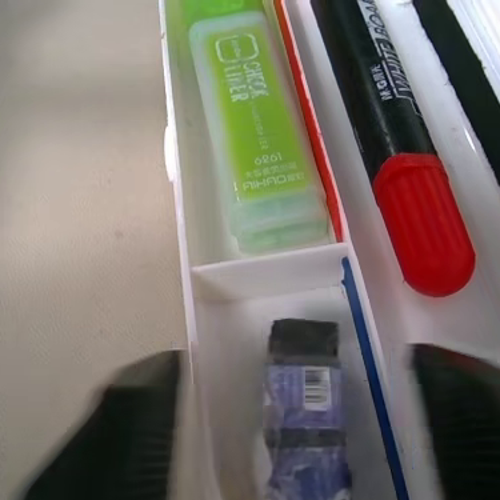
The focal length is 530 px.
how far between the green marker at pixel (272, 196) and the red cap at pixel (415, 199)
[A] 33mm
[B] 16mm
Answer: A
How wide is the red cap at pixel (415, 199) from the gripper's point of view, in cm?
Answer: 1.6cm
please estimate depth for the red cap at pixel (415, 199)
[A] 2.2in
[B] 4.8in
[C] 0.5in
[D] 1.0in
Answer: B
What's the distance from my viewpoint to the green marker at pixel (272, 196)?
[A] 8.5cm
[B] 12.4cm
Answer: B
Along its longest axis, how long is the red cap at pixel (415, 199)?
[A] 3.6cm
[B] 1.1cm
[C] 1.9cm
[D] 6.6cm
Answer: A
